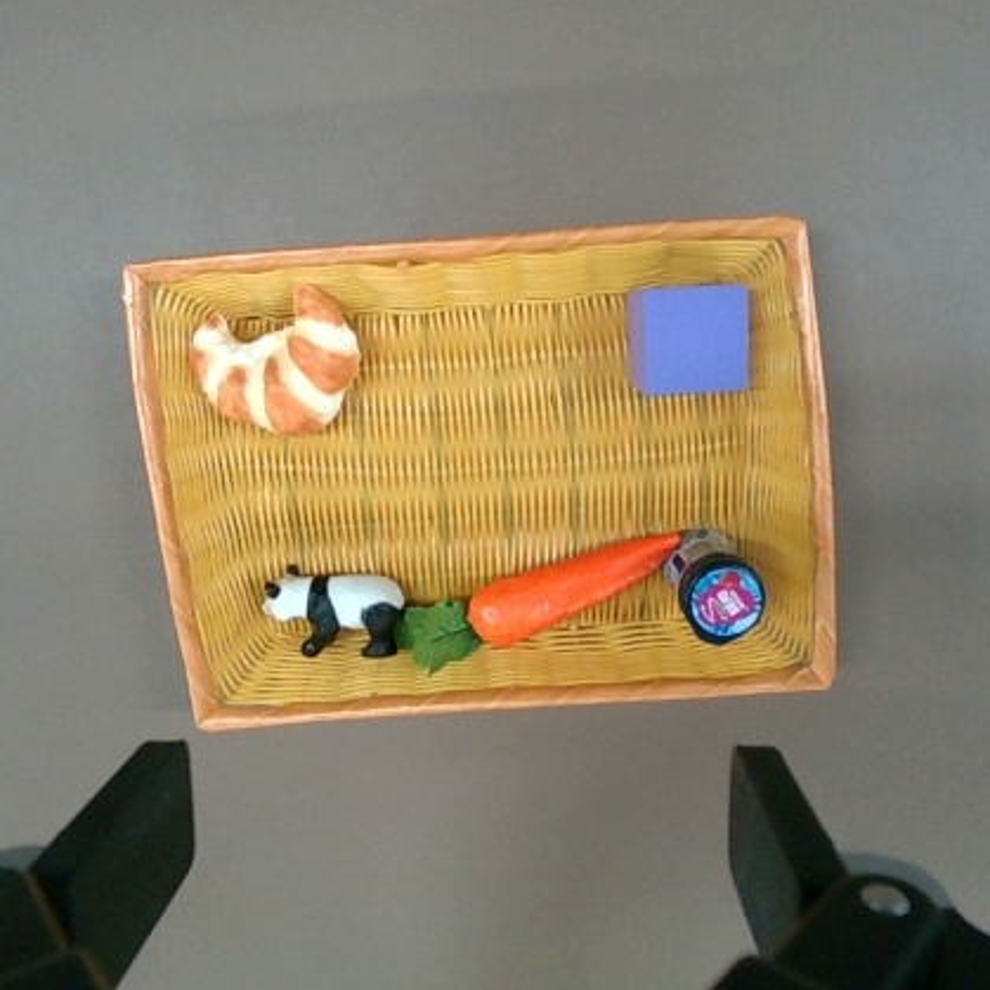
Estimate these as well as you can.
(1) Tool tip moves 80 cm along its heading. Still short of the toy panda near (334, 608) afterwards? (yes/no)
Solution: No.
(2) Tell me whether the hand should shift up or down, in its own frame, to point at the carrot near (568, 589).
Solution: Down.
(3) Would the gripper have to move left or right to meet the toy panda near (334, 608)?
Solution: Left.
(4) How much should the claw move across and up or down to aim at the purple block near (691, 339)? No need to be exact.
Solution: 11 cm to the right, 10 cm up.
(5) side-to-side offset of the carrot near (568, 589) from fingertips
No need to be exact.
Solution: 4 cm to the right.
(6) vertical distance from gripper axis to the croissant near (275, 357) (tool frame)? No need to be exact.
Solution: 9 cm up.
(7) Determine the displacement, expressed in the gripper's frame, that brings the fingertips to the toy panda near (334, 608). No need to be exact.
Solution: 11 cm to the left, 7 cm down, 41 cm forward.
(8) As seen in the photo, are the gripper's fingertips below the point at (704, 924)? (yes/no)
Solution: No.
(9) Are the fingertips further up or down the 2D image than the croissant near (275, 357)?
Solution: Down.
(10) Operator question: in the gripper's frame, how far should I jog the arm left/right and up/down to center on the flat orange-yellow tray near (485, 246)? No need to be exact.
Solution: 1 cm to the left, 15 cm up.
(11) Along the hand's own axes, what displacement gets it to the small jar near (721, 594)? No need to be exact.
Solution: 13 cm to the right, 5 cm down, 36 cm forward.
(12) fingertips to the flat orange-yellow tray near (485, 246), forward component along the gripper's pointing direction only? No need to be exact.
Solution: 38 cm.
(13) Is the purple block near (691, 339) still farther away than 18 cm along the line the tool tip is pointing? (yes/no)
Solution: Yes.
